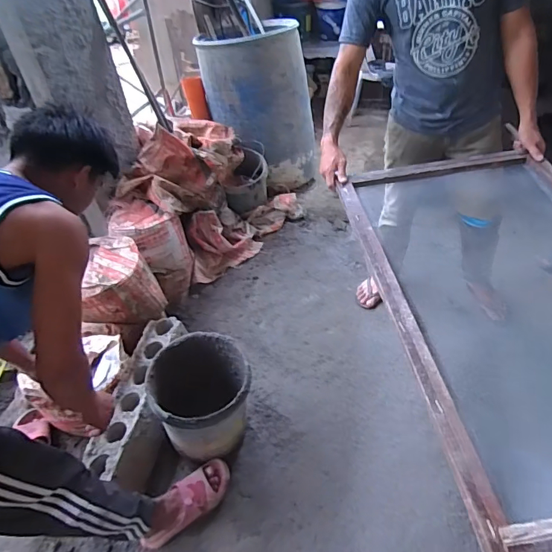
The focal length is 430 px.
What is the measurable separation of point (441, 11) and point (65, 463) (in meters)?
1.506

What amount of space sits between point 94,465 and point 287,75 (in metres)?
1.871

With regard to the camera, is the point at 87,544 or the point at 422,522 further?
the point at 87,544

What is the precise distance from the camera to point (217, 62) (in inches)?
83.44

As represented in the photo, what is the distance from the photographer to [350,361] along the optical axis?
1.722m

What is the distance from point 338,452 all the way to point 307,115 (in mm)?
1727

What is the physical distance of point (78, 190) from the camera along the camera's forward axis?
104.6cm

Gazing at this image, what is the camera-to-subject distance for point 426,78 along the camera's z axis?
1.236 metres

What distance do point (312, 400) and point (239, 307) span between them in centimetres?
52.0

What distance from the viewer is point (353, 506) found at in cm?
132.2

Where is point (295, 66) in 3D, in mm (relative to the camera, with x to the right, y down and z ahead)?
(101, -1093, 2171)

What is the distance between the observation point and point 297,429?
1534 millimetres

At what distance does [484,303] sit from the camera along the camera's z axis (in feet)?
6.035

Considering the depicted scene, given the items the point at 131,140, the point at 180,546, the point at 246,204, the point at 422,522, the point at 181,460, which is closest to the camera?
the point at 422,522

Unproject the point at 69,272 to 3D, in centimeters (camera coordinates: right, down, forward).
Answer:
(-40.3, -1.0, 88.4)

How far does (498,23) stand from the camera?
1.146m

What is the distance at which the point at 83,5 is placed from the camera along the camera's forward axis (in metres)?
1.592

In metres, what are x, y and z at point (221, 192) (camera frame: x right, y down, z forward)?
(-0.261, -0.412, 2.104)

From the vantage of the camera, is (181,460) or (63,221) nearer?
(63,221)

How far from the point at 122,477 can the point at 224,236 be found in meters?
1.109

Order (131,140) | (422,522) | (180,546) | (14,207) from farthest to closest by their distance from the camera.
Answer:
(131,140)
(180,546)
(422,522)
(14,207)

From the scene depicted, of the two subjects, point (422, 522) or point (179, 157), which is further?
point (179, 157)

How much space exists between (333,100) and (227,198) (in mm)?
953
